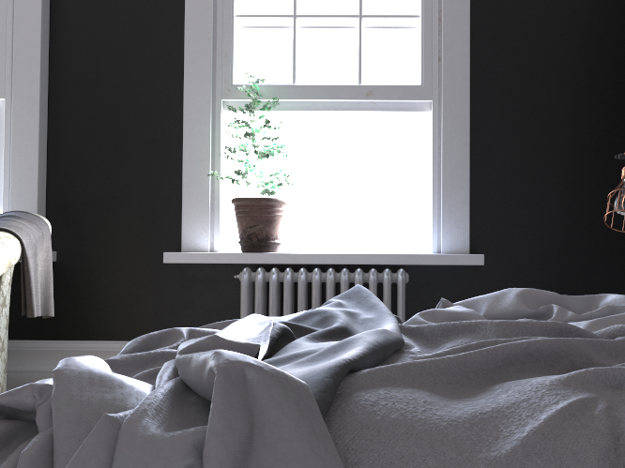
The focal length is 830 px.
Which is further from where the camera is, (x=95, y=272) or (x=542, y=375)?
(x=95, y=272)

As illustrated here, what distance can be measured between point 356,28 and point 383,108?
1.80 ft

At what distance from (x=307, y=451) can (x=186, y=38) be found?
450 centimetres

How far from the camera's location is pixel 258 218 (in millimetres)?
5176

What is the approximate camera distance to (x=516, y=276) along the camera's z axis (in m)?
5.35

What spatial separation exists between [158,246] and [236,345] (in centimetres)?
411

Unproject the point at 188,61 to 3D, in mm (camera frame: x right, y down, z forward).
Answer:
(-799, -1114, 5415)

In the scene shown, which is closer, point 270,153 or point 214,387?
point 214,387

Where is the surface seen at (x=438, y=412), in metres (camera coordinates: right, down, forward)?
(0.22, 0.31, 1.46)

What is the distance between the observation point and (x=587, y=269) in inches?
209

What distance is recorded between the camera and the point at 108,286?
557 cm

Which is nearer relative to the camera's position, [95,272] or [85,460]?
[85,460]

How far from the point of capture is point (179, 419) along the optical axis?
1376mm

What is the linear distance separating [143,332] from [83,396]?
419cm

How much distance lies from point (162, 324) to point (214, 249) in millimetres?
623

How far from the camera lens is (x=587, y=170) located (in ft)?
17.5

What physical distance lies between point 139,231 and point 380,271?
63.3 inches

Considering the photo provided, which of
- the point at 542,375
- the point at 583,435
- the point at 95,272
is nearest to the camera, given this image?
the point at 583,435

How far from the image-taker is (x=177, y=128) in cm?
556

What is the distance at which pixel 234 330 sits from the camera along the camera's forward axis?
243 cm

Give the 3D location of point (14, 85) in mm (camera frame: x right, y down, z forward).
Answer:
(-1920, -960, 5507)

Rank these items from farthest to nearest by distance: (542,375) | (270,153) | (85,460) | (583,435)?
(270,153) > (542,375) > (583,435) > (85,460)

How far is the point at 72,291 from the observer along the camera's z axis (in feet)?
18.3
